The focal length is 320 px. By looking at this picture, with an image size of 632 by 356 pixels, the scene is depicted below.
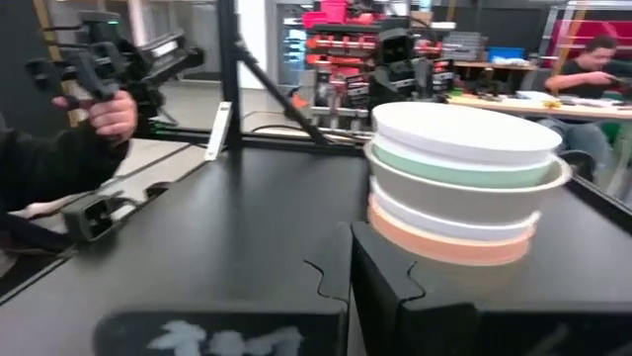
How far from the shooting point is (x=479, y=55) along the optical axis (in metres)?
3.527

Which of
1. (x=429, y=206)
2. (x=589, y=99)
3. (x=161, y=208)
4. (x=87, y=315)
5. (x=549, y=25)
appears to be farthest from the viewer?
(x=549, y=25)

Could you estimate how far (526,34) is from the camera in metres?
3.799

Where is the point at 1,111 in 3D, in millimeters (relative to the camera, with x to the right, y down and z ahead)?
(-1767, -383, 1774)

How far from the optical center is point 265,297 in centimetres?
32.1

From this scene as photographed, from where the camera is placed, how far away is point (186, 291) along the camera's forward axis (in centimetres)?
32.4

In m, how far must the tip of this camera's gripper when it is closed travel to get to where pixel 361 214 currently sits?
0.385

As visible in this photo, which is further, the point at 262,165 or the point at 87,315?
the point at 262,165

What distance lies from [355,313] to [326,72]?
2366 millimetres

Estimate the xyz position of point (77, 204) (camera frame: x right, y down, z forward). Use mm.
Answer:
(-288, 29, 380)

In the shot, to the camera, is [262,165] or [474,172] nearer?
[474,172]

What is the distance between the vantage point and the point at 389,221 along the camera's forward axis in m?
0.282

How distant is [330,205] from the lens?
0.513 metres

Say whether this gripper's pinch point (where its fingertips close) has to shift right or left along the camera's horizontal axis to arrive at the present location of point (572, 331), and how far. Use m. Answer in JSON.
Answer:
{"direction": "right", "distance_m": 0.018}

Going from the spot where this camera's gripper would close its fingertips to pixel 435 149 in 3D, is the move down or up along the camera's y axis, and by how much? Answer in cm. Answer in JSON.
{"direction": "up", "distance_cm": 4.0}

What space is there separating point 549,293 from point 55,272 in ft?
1.752

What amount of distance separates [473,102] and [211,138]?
2.252 m

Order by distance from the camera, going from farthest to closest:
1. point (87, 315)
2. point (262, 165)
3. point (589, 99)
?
point (589, 99), point (262, 165), point (87, 315)

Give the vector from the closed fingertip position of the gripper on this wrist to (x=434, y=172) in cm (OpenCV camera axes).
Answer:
(7.7, -2.4, 12.8)

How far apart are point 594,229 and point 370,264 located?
22.21 inches

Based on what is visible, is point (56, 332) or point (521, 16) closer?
point (56, 332)

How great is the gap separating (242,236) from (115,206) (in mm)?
182

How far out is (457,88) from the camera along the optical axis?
2748mm

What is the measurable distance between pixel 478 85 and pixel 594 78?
799 millimetres

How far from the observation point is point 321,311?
1.35 inches

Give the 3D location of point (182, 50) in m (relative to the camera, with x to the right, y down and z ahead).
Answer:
(-0.321, -0.305, 0.754)

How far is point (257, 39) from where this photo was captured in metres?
4.231
